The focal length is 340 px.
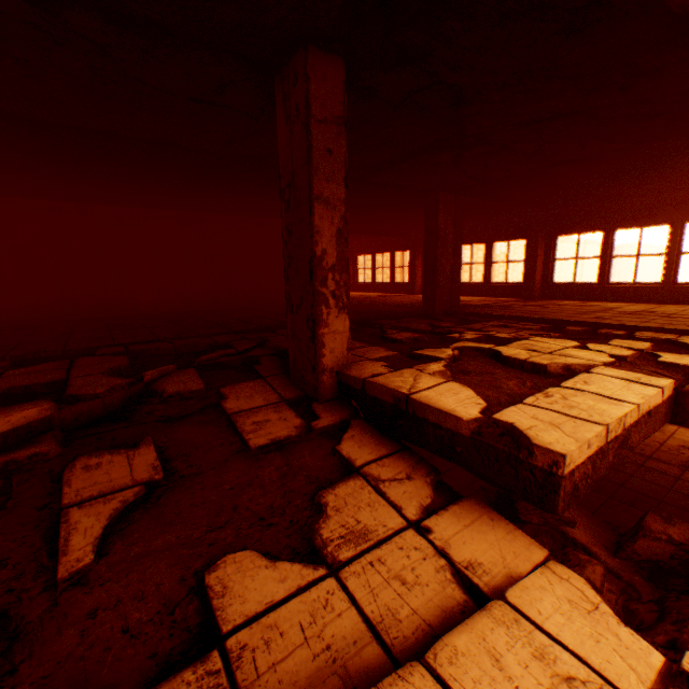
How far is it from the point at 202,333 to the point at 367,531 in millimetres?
4521

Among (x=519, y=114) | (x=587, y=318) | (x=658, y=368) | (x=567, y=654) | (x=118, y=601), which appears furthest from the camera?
(x=587, y=318)

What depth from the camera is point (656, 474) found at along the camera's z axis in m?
6.62

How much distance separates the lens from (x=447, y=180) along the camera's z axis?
6.62 metres

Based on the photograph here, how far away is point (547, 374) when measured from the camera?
3.36 metres

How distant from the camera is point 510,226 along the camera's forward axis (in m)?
11.6

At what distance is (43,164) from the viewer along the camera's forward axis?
531 cm

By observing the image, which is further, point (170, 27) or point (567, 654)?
point (170, 27)

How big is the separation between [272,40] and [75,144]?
3.54 meters

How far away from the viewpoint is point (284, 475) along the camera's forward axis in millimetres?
2453

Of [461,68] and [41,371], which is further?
[41,371]

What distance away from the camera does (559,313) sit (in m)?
7.12

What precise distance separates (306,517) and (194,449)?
108 centimetres

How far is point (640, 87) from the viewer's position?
288 centimetres

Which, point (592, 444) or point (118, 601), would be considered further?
point (592, 444)

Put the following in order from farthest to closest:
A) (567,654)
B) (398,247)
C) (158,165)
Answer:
(398,247), (158,165), (567,654)

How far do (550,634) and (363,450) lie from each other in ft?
4.85

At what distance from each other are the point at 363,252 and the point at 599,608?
17.4 m

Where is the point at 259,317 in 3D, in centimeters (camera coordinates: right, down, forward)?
(-189, -61, 771)

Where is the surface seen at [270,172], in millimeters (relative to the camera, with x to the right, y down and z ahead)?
(-1285, -2993, 6004)

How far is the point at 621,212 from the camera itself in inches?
359

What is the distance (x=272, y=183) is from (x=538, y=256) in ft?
27.6

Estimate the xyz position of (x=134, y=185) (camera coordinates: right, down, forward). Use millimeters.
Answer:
(-4052, -3057, 6633)
